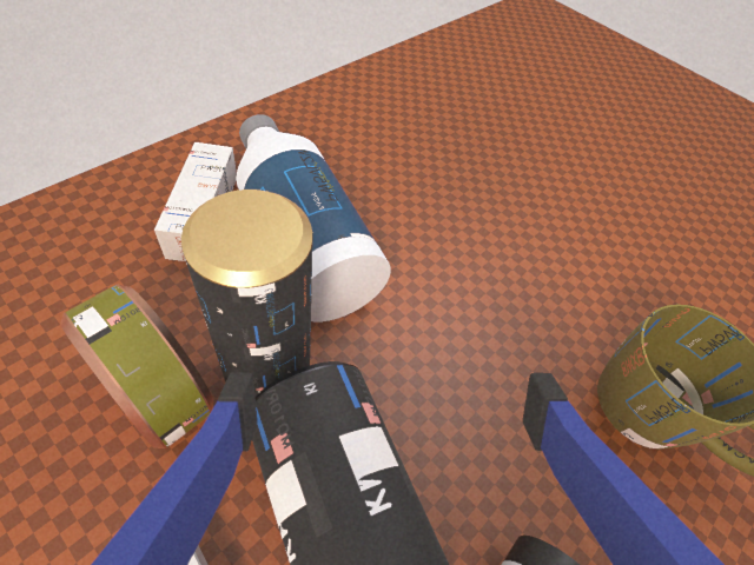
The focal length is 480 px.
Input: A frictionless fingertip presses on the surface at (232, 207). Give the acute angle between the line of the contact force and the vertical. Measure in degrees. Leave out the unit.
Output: 0
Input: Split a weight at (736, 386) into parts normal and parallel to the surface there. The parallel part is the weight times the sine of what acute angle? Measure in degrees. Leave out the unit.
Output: 86
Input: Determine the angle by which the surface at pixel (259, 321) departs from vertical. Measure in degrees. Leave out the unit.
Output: 0
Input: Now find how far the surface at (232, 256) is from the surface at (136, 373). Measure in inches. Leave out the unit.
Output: 3.0
